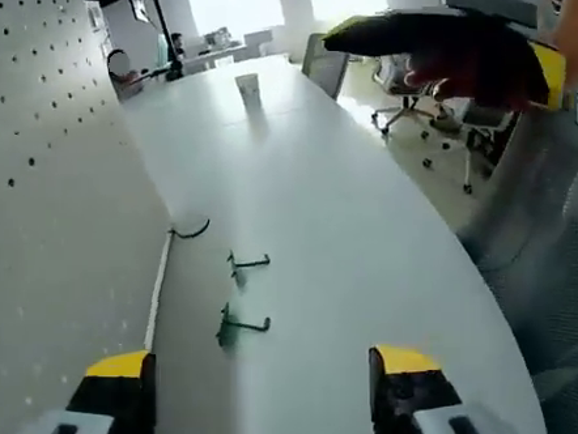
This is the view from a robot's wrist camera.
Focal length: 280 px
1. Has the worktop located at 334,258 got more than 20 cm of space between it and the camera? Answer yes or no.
yes
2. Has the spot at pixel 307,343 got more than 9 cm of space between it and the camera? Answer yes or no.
yes
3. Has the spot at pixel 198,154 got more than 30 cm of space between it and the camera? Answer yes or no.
yes
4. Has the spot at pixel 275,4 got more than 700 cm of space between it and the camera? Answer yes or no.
no
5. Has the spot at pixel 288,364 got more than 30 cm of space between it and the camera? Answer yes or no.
no
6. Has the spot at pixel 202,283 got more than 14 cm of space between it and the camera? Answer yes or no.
yes
